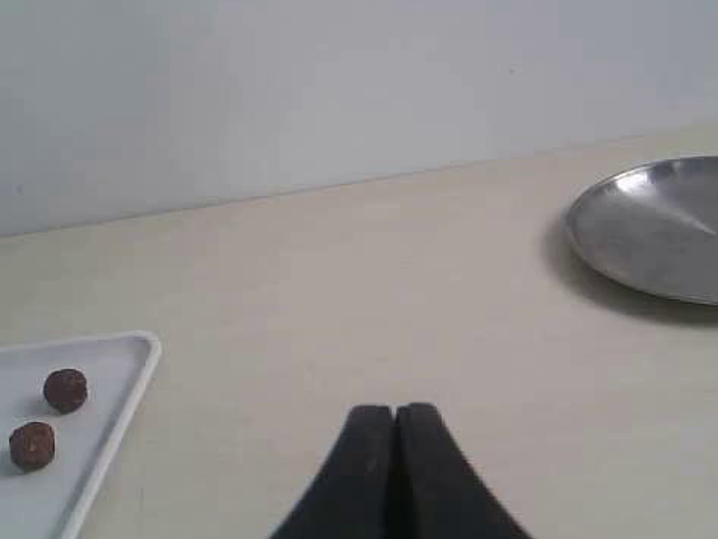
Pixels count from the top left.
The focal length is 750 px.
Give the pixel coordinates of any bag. I'd need a view that shows the bag, and this one doesn't.
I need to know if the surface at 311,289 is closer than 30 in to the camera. yes
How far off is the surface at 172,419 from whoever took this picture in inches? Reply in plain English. About 17.1 in from the camera.
